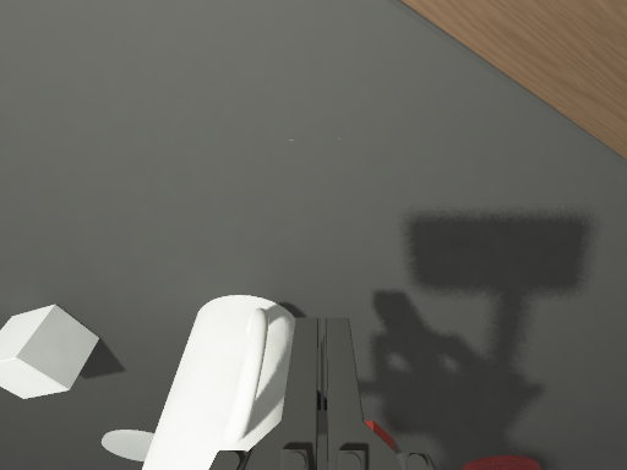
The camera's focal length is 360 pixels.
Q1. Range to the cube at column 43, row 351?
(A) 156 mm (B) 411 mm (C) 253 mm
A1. (C)

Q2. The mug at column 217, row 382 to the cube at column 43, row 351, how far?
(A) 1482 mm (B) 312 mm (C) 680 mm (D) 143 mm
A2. (D)

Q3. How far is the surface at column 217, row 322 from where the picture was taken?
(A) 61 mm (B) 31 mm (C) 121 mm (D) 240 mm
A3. (D)

